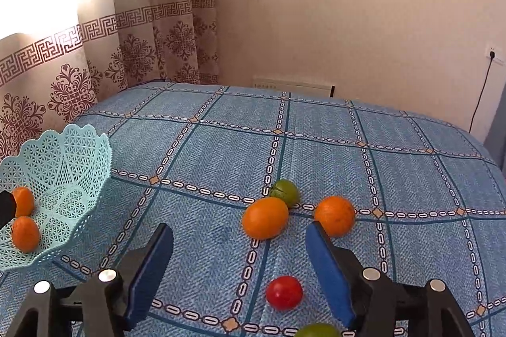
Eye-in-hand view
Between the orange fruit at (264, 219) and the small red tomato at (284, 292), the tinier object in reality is the small red tomato.
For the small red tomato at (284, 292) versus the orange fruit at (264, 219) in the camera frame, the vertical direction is down.
